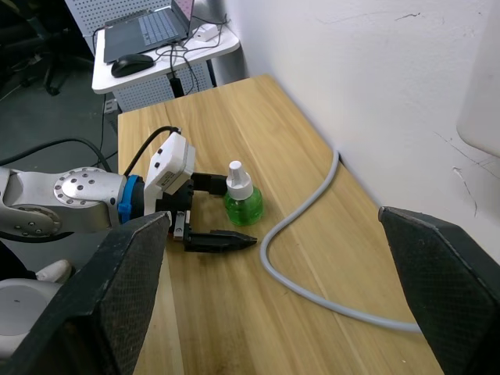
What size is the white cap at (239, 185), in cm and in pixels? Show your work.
Actual span ≈ 4.4 cm
Edges: (236, 161), (241, 199)
Span in pixels = √((241 − 236)² + (199 − 161)²) = 38 px
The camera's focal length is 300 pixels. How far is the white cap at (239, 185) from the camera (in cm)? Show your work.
Distance from the camera = focal length × actual span / span in pixels = 300 × 4.4 / 38 = 34.7 cm
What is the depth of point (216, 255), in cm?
33.5
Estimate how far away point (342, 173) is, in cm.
39.2
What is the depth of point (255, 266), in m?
0.319
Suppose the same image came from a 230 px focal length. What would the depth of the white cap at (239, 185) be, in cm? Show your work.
Distance from the camera = focal length × actual span / span in pixels = 230 × 4.4 / 38 = 26.6 cm
